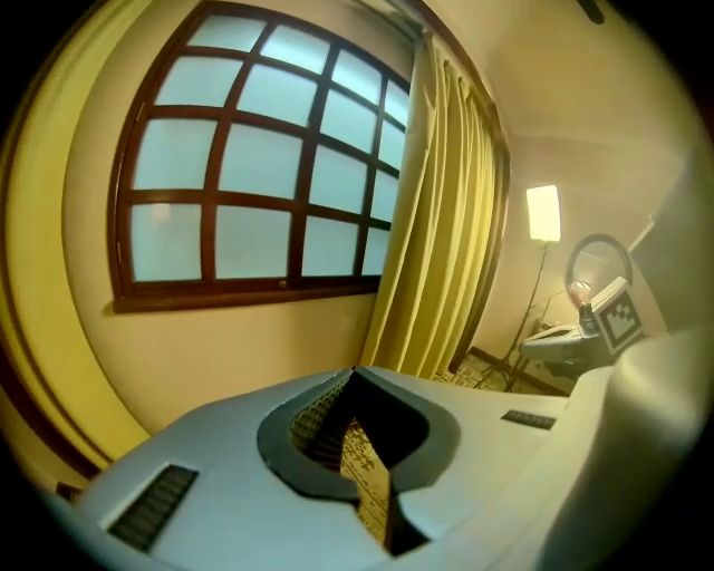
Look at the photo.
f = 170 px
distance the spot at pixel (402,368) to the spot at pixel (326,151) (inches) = 47
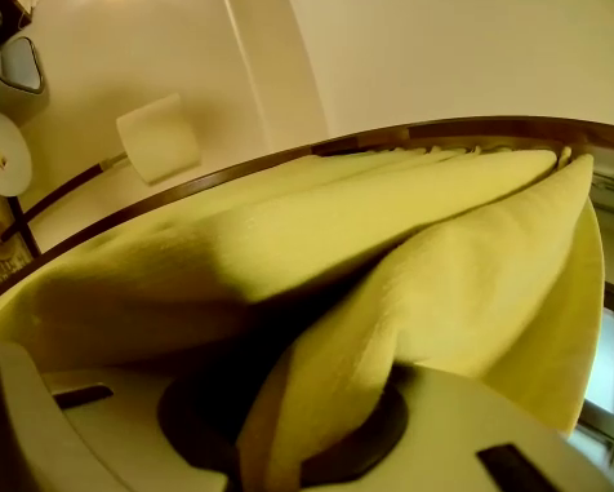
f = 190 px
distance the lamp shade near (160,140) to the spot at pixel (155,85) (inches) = 25
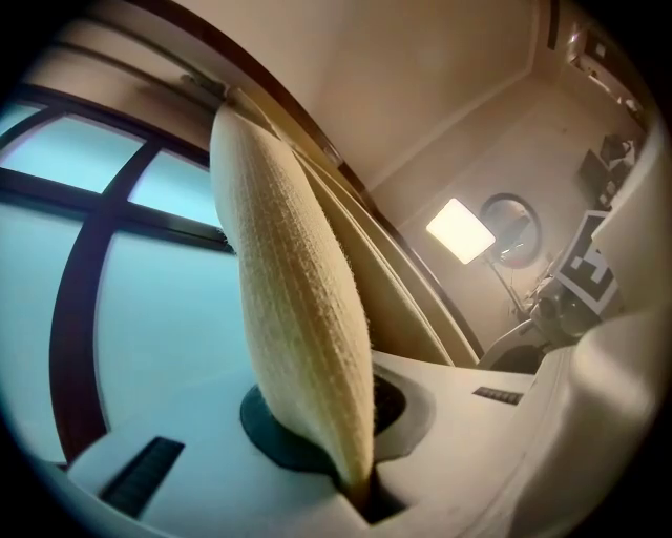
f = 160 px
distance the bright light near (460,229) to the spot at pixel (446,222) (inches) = 4
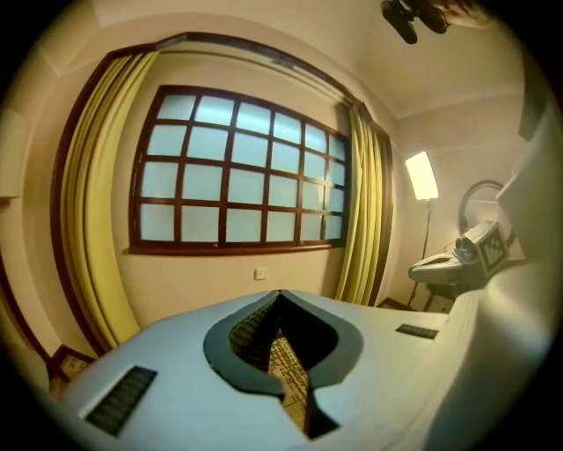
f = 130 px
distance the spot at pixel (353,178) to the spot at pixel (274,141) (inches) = 32
